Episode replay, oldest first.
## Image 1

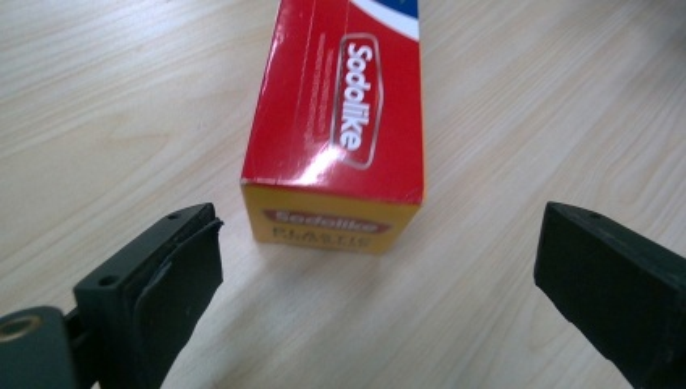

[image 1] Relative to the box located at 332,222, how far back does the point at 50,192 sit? about 0.021 metres
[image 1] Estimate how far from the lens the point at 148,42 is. about 0.170 metres
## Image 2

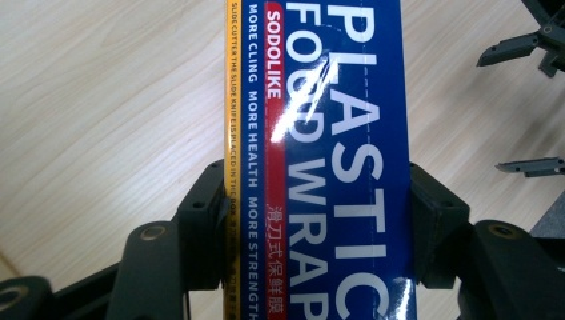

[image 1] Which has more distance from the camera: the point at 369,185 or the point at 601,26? the point at 601,26
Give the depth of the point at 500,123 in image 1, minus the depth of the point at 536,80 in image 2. -0.147 metres
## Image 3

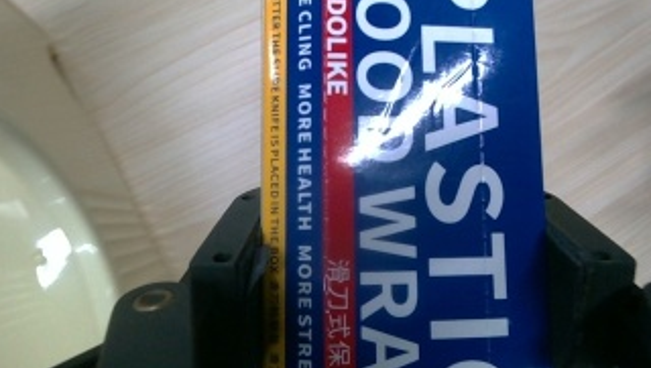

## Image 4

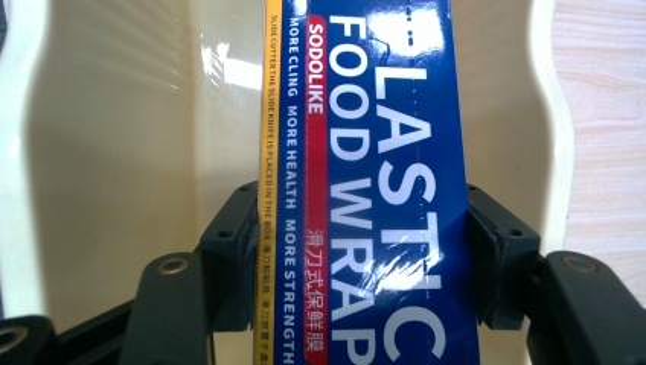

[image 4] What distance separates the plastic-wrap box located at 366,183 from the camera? about 0.084 metres
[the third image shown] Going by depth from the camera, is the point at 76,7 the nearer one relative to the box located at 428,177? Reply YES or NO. NO
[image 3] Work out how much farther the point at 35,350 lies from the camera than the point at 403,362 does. about 0.221 metres
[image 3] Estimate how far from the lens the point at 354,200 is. about 0.081 metres
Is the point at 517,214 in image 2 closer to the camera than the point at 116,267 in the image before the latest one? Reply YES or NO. NO
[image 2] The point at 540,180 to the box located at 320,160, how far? about 0.369 metres
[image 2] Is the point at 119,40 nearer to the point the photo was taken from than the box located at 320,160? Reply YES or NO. NO
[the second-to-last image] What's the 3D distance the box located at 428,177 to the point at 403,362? about 0.034 metres
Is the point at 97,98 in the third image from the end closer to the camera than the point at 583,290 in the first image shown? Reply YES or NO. NO
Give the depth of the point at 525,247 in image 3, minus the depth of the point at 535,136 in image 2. -0.245 metres
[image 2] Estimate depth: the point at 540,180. about 0.321 metres
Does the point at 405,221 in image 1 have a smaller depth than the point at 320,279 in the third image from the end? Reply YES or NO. NO
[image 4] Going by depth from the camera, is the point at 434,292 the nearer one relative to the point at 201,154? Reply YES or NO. YES
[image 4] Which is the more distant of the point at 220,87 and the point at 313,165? the point at 220,87
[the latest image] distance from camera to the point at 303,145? about 0.086 metres
